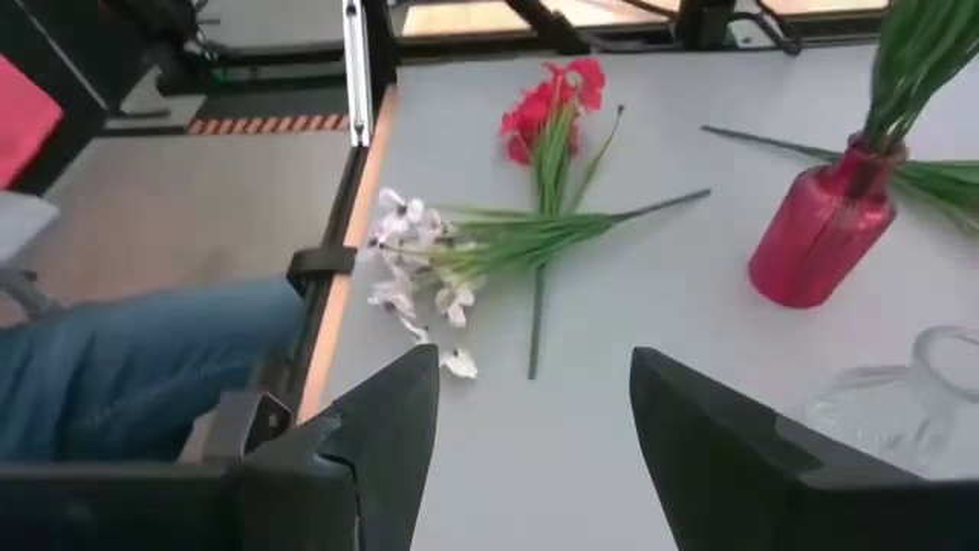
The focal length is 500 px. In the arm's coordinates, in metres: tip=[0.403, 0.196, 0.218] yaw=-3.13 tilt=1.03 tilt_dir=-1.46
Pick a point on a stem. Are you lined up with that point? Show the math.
Stem: pixel (539, 273)
Going straight down, the gripper lands at: (568, 546)
Offset right in the image ≈ -0.006 m
Offset up in the image ≈ 0.192 m
Image right, in the arm's axes = (cos(yaw), sin(yaw)) = (cos(-3.13), sin(-3.13)) = (-1.000, -0.012)
Image up, in the arm's axes = (-sin(yaw), cos(yaw)) = (0.012, -1.000)
Move = offset right × image right + offset up × image up = -0.006 × (-1.000, -0.012) + 0.192 × (0.012, -1.000) = (0.008, -0.192) m
Target = tip + move = (0.403, 0.196) + (0.008, -0.192) = (0.411, 0.004) m
Length of the move = √(0.008² + (-0.192)²) = 0.192 m
Lined up (within 0.02 m)? 0.192 ≥ 0.02, so no
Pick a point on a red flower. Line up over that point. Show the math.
Red flower: pixel (572, 86)
Going straight down, the gripper lands at: (568, 546)
Offset right in the image ≈ 0.038 m
Offset up in the image ≈ 0.375 m
Image right, in the arm's axes = (cos(yaw), sin(yaw)) = (cos(-3.13), sin(-3.13)) = (-1.000, -0.012)
Image up, in the arm's axes = (-sin(yaw), cos(yaw)) = (0.012, -1.000)
Move = offset right × image right + offset up × image up = 0.038 × (-1.000, -0.012) + 0.375 × (0.012, -1.000) = (-0.034, -0.375) m
Target = tip + move = (0.403, 0.196) + (-0.034, -0.375) = (0.369, -0.179) m
Length of the move = √((-0.034)² + (-0.375)²) = 0.377 m
Lined up before moving (within 0.02 m)? 0.377 ≥ 0.02, so no
